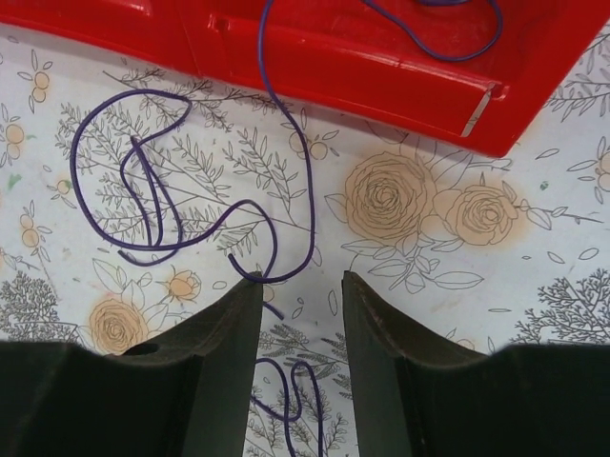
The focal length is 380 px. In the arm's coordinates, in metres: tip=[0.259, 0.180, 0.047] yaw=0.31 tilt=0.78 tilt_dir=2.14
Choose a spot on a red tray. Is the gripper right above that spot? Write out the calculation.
Red tray: pixel (335, 56)
Spot straight below the gripper: (320, 263)
Error right in the picture ≈ 0.015 m
Error up in the picture ≈ 0.079 m
Picture right, in the arm's axes = (cos(yaw), sin(yaw)) = (cos(0.31), sin(0.31)) = (0.952, 0.305)
Picture up, in the arm's axes = (-sin(yaw), cos(yaw)) = (-0.305, 0.952)
Move = error right × picture right + error up × picture up = 0.015 × (0.952, 0.305) + 0.079 × (-0.305, 0.952) = (-0.010, 0.080) m
Target = tip + move = (0.259, 0.180) + (-0.010, 0.080) = (0.249, 0.260) m
Length of the move = √((-0.010)² + 0.080²) = 0.081 m
Lined up (within 0.02 m)? 0.081 ≥ 0.02, so no
